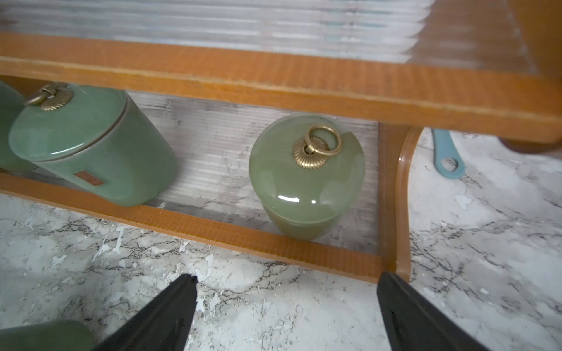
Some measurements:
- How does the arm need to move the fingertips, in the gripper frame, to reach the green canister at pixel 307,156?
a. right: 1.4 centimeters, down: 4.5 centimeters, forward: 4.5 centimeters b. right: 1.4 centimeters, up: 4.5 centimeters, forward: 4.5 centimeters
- b
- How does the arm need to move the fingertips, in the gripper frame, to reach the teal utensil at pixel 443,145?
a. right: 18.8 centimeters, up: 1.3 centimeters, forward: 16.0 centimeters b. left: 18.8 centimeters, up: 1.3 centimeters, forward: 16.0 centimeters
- a
